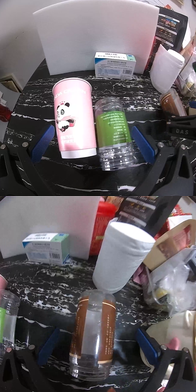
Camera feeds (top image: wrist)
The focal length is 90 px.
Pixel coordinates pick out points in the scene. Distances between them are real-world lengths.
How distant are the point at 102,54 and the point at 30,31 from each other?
483mm

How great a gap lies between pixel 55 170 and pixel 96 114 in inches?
5.95

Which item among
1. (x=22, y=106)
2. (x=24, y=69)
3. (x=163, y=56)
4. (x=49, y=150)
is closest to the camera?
(x=49, y=150)

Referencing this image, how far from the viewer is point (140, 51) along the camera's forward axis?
24.0 cm

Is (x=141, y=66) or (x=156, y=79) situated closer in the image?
(x=156, y=79)

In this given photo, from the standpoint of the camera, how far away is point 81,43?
0.785 ft

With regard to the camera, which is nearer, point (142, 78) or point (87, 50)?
point (87, 50)

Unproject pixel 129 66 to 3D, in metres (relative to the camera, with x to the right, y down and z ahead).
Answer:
(0.093, -0.093, 0.250)

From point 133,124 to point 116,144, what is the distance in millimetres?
96

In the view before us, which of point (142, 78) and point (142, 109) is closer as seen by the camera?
point (142, 109)

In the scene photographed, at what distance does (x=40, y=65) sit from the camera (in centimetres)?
38.0

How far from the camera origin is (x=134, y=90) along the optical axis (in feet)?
0.862

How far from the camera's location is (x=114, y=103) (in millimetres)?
168

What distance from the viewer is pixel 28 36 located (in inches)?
13.46

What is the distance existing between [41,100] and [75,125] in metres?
0.183

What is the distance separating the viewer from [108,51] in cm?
25.9

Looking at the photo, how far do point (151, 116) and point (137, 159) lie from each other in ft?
0.375

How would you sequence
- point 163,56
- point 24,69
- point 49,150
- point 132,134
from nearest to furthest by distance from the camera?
point 132,134 < point 49,150 < point 163,56 < point 24,69

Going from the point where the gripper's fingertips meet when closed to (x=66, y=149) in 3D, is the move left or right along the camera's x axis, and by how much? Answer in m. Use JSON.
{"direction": "left", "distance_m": 0.038}

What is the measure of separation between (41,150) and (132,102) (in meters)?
0.230

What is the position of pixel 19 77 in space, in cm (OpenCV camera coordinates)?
(-68.5, -18.1, 58.1)

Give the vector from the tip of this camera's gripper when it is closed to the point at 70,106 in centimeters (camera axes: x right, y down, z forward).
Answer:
(-3.7, -1.9, 1.1)

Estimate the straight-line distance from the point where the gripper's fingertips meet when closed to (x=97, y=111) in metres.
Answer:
0.040

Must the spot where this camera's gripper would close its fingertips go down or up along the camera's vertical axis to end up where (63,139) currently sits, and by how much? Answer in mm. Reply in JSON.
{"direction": "down", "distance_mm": 29}

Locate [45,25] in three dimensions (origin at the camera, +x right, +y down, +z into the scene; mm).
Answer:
(-150, -211, 175)

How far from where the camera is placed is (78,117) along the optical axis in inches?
5.40

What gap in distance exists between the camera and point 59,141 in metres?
0.124
